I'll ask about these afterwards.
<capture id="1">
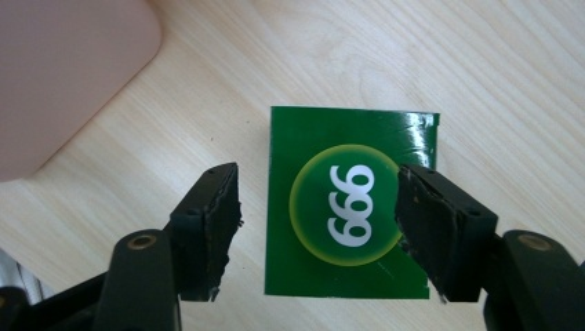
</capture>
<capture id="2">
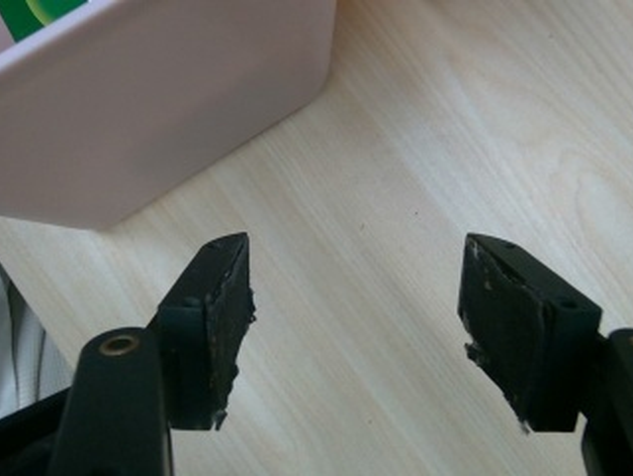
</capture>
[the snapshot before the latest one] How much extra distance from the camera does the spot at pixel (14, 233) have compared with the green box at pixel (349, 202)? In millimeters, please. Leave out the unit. 70
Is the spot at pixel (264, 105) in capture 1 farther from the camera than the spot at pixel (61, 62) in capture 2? yes
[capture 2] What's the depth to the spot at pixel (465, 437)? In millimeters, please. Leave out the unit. 200
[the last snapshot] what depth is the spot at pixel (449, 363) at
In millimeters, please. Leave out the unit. 203
